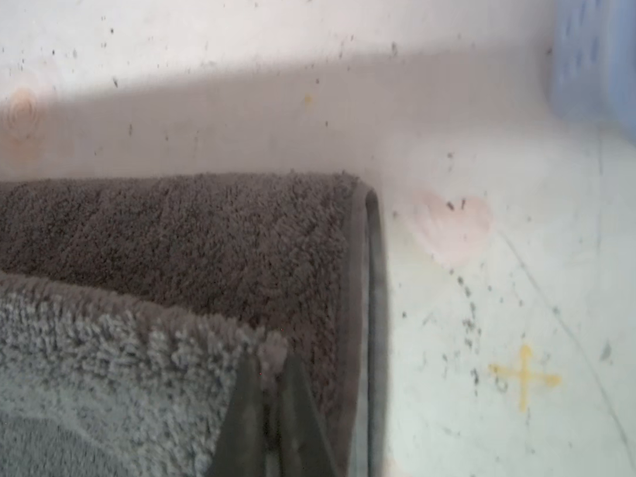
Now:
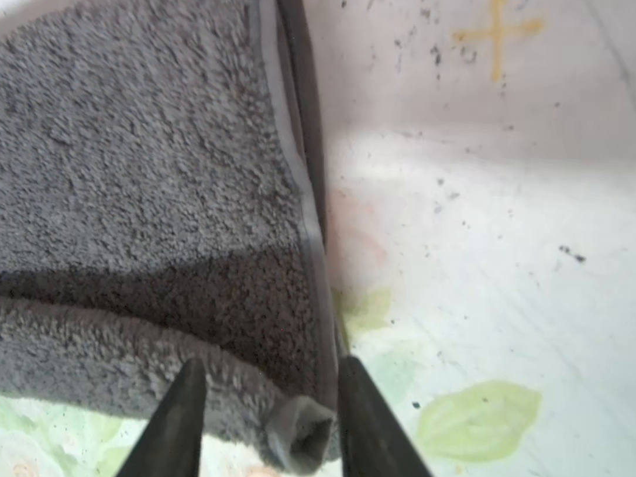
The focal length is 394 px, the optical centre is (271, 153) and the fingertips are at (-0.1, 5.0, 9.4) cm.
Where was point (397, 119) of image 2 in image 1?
[440, 416]
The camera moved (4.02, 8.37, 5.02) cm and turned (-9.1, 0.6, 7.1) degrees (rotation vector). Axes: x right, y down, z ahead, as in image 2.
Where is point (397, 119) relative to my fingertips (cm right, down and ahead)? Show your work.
In image 1: (440, 416)
Lens distortion: small, but non-square pixels can throw off triangulation
Estimated depth ≈ 14.6 cm
Right of the camera = (x - centre x) × depth / focal length = (397 - 271) × 14.6 / 394 = 4.7 cm
Down from the camera = (y - centre y) × depth / focal length = (119 - 153) × 14.6 / 394 = -1.3 cm
Offset = (right, down, depth) - fingertips = (4.7, -1.3, 14.6) - (-0.1, 5.0, 9.4) = (4.8, -6.3, 5.2) cm
Would the fingertips close on that exact spot? no
